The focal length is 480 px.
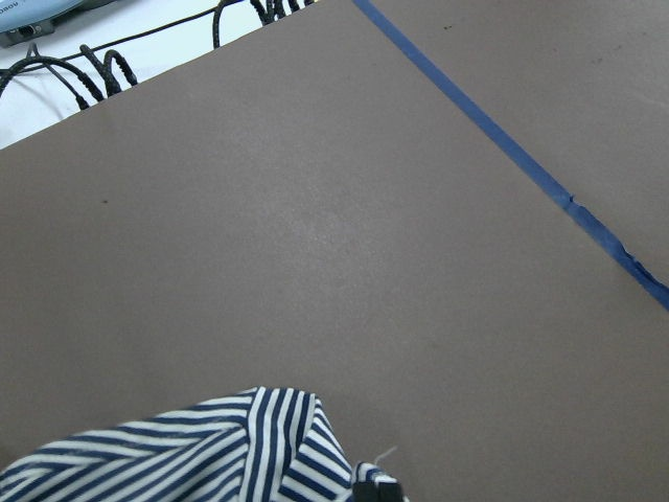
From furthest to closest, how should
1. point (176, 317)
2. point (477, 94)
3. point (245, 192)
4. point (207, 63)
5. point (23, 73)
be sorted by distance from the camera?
point (23, 73) → point (207, 63) → point (477, 94) → point (245, 192) → point (176, 317)

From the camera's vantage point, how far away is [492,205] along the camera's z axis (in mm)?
263

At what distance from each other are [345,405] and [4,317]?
182mm

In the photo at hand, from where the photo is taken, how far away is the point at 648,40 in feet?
1.04

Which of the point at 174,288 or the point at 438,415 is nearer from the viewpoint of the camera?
the point at 438,415

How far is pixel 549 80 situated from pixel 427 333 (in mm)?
188

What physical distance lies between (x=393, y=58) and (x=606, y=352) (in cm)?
22.0

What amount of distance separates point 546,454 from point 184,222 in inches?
8.35

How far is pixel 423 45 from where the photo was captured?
0.33 m

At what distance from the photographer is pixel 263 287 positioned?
24.9 centimetres

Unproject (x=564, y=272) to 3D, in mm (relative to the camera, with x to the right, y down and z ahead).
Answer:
(115, 12, 242)

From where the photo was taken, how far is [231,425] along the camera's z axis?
209 millimetres

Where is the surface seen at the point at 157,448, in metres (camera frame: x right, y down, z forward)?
(-0.077, 0.086, 0.208)

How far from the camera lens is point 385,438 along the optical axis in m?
0.21

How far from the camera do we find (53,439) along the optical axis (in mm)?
219

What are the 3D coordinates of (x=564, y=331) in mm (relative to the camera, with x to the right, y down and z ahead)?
(108, 39, 228)

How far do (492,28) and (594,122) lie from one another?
0.324 feet

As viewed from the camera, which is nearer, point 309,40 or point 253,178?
point 253,178

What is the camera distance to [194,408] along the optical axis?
22.0 centimetres

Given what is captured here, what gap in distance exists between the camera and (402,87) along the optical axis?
309mm

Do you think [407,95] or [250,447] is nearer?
[250,447]

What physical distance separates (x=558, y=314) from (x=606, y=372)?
3.2 cm

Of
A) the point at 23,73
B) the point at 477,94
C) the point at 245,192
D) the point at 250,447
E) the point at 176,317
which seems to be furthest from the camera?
the point at 23,73
